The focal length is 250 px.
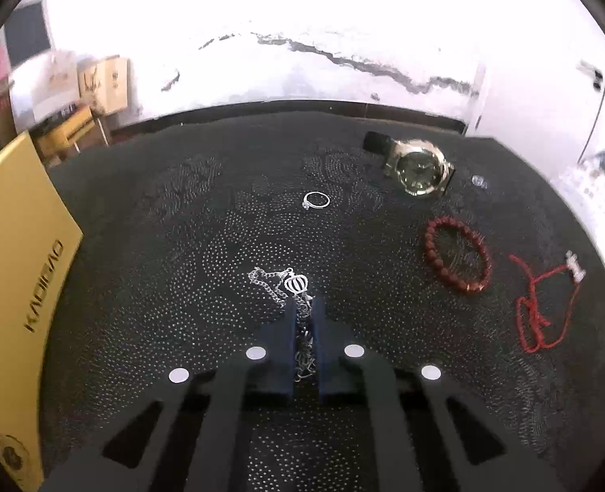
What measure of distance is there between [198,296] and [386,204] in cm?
15.0

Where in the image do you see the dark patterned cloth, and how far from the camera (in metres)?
(179, 265), 0.142 metres

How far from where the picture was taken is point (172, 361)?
4.12 inches

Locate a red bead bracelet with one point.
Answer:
(456, 261)

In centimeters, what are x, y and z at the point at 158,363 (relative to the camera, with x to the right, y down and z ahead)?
(-7.5, 6.2, 10.3)

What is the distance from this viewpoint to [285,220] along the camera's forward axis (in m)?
0.169

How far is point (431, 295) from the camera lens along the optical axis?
13.5 centimetres

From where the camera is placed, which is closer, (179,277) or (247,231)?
(179,277)

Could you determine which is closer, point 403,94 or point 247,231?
point 247,231

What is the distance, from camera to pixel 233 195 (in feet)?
0.604

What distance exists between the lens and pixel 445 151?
26.0 centimetres

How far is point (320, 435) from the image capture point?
0.288 feet

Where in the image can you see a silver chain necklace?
(288,285)

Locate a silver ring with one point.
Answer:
[316,201]

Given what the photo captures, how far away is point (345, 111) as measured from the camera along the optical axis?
132.8cm

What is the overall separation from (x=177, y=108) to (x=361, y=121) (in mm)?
1365

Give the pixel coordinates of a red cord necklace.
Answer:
(540, 309)

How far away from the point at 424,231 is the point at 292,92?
1.369m

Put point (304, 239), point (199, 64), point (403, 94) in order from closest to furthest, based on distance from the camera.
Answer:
point (304, 239) < point (199, 64) < point (403, 94)

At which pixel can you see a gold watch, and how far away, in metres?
[418, 172], 0.175 metres

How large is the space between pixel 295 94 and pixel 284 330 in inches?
57.10

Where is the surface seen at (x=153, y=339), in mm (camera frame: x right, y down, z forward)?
(-82, 52, 111)

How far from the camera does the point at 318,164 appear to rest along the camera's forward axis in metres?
0.215
